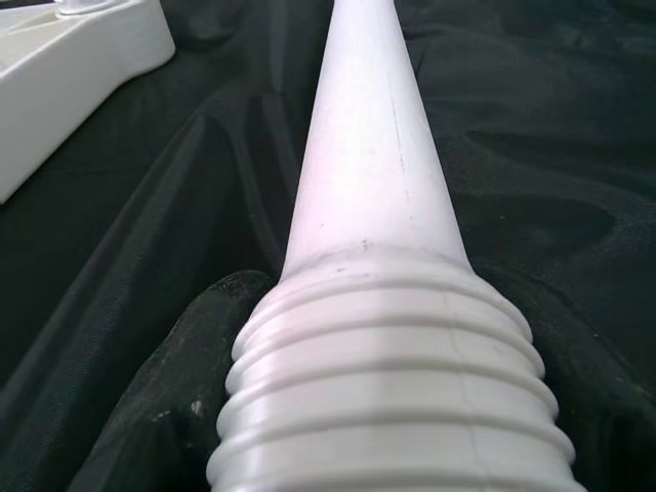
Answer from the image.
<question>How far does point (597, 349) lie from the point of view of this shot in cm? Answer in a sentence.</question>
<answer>Point (597, 349) is at a depth of 6.2 centimeters.</answer>
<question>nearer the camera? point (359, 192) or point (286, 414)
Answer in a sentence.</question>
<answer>Between point (359, 192) and point (286, 414), the one that comes first in depth is point (286, 414).</answer>
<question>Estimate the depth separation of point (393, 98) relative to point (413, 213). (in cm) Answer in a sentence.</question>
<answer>In this image, point (393, 98) is behind point (413, 213) by roughly 3.2 centimeters.</answer>
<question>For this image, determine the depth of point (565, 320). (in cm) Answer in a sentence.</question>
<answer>As far as I can tell, point (565, 320) is 6.7 centimeters from the camera.</answer>
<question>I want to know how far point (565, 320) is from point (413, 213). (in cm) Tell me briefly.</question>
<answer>Straight-line distance, point (565, 320) to point (413, 213): 3.0 centimeters.</answer>
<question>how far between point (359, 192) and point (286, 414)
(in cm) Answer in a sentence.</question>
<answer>From point (359, 192) to point (286, 414) it is 4.2 centimeters.</answer>
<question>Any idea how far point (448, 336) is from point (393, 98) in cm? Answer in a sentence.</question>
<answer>The distance from point (448, 336) to point (393, 98) is 6.9 centimeters.</answer>
